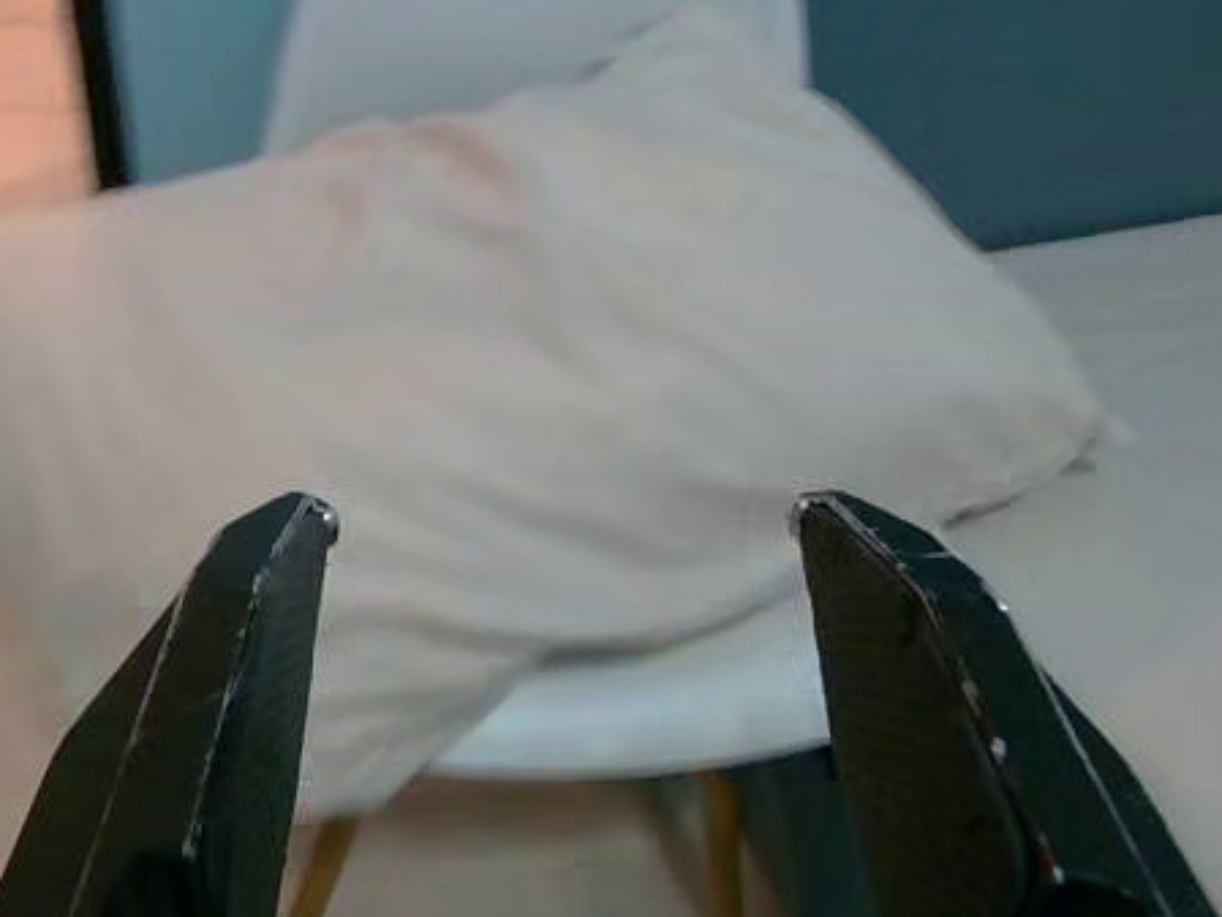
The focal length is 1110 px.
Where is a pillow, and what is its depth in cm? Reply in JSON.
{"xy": [562, 333], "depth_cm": 53.5}
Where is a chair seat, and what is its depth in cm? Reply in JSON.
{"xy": [733, 695], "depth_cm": 55.0}
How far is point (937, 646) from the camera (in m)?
0.082
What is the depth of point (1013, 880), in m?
0.069
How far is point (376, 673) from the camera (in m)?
0.479
